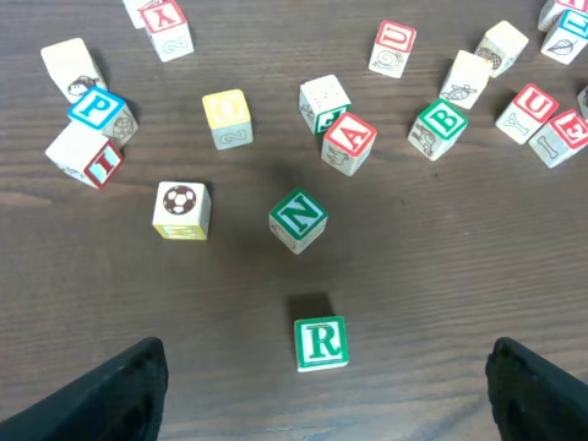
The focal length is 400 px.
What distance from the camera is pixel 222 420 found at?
246 mm

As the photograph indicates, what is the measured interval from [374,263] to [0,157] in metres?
0.288

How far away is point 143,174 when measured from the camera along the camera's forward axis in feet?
1.008

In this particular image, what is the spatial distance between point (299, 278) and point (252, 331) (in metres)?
0.047

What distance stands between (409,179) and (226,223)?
0.479 feet

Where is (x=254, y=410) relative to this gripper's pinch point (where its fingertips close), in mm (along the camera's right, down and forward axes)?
(-31, 85, 154)

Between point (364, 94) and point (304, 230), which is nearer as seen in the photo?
point (304, 230)

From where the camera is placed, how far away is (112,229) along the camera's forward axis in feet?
0.953

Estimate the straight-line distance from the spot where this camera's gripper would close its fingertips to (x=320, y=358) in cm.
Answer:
14.4

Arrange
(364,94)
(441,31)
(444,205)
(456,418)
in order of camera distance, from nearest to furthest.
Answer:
(456,418)
(444,205)
(364,94)
(441,31)

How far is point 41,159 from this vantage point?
0.311 metres

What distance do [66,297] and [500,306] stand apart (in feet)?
0.977

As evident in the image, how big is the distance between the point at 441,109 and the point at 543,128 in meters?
0.086

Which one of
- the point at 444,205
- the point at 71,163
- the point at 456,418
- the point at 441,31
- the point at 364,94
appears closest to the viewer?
the point at 456,418

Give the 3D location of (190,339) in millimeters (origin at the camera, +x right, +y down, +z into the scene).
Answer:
(-67, 78, 264)

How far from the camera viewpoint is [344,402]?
0.251 metres

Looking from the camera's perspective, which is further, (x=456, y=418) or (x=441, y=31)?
(x=441, y=31)

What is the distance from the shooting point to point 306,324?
0.784 feet

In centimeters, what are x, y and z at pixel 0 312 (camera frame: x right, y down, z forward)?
(-18.8, 6.0, 26.8)

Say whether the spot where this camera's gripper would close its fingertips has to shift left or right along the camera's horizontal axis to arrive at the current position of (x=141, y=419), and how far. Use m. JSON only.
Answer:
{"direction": "left", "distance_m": 0.039}

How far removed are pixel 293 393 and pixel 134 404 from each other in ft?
0.606

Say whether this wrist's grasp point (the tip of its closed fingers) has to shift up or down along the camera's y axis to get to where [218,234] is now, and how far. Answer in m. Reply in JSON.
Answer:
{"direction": "up", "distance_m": 0.024}

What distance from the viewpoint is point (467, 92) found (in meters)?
0.322

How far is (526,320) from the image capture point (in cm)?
27.1

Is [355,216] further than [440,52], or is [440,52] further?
[440,52]

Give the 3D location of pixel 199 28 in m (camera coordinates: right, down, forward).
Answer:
(-0.084, -0.172, 0.362)

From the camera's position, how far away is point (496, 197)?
0.307 meters
